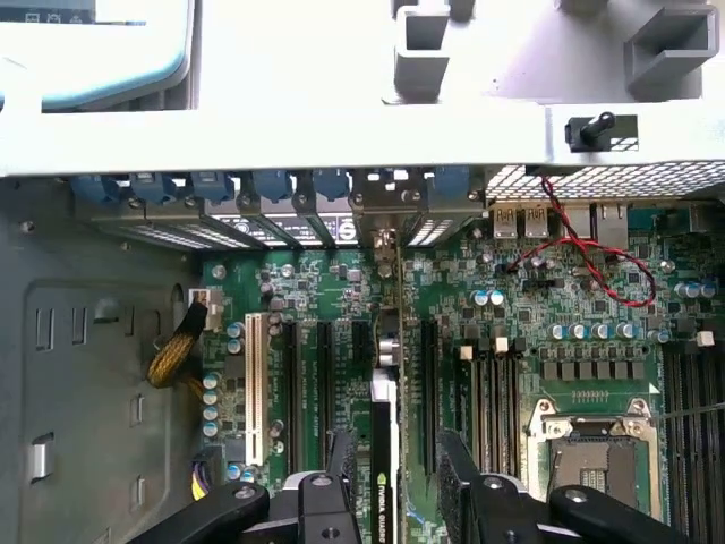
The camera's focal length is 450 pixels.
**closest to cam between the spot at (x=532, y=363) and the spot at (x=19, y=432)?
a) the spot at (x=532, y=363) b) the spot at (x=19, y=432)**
b

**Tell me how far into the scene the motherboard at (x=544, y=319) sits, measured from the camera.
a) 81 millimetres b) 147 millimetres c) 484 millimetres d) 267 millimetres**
d

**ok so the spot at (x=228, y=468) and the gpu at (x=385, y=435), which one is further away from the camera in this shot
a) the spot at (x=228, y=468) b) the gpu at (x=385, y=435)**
a

